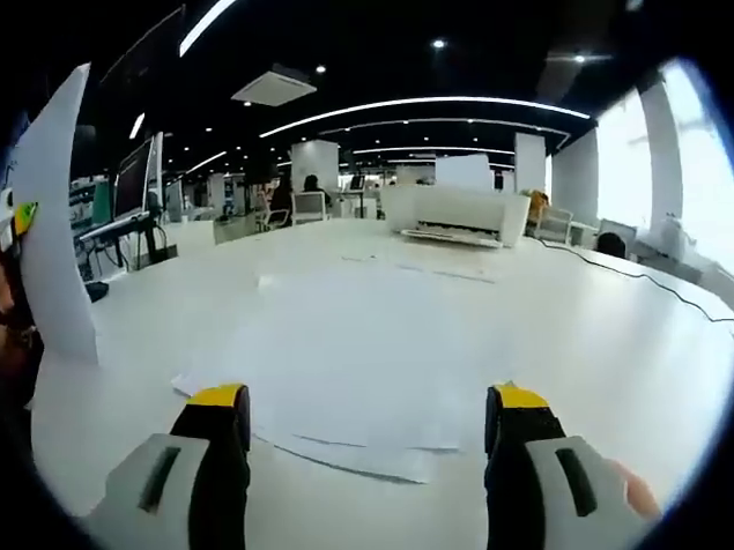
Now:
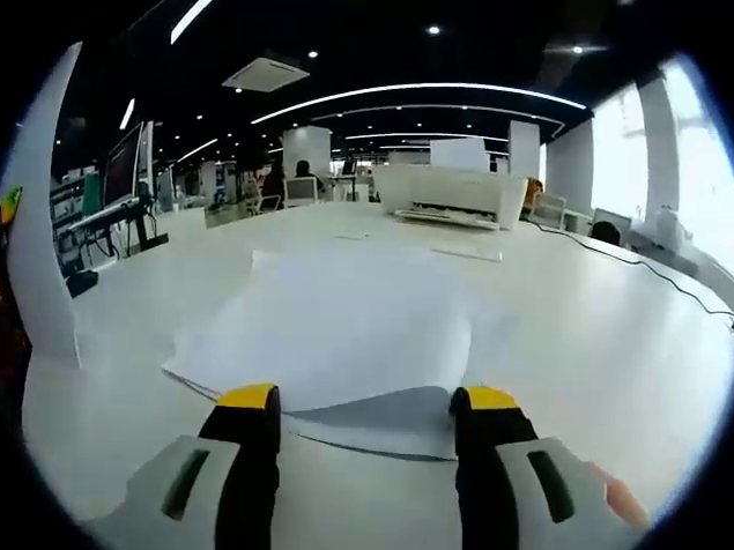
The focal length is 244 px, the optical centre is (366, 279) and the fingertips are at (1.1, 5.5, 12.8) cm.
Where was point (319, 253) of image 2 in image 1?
[324, 275]
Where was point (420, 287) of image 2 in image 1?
[420, 310]
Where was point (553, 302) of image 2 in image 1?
[550, 323]
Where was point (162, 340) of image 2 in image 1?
[170, 356]
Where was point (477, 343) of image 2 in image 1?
[478, 364]
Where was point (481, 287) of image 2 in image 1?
[480, 309]
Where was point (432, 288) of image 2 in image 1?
[433, 311]
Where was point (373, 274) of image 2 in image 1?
[376, 298]
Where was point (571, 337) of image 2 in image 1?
[572, 354]
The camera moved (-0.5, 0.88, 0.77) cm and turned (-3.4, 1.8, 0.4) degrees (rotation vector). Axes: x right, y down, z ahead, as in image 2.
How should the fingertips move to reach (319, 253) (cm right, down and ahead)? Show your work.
Match in image 1: (324, 275)
Lens distortion: small
Corrected for the turn = (324, 275) rotated by (3.4, -1.8, -0.4) degrees = (316, 261)
Parallax in y = 261 − 253 = 8 px, too small to triangulate
Estimated depth ≈ 34.9 cm
Right of the camera ≈ -6.9 cm
Down from the camera ≈ -3.8 cm
Offset = (right, down, depth) − fingertips = (-6.9, -3.8, 34.9) − (1.1, 5.5, 12.8) = (-8.0, -9.3, 22.1) cm
Would closing now pinch that exact spot? no
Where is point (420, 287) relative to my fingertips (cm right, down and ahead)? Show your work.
Match in image 1: (420, 310)
Lens distortion: small
Corrected for the turn = (420, 310) rotated by (3.4, -1.8, -0.4) degrees = (412, 295)
Parallax in x = 412 − 420 = -8 px, too small to triangulate
Estimated depth ≈ 24.5 cm
Right of the camera = (x − centre x) × depth ÷ focal length = (420 − 366) × 24.5 ÷ 244 = 5.4 cm
Down from the camera = (y − centre y) × depth ÷ focal length = (287 − 279) × 24.5 ÷ 244 = 0.8 cm
Offset = (right, down, depth) − fingertips = (5.4, 0.8, 24.5) − (1.1, 5.5, 12.8) = (4.3, -4.7, 11.7) cm
Would closing now pinch that exact spot? no
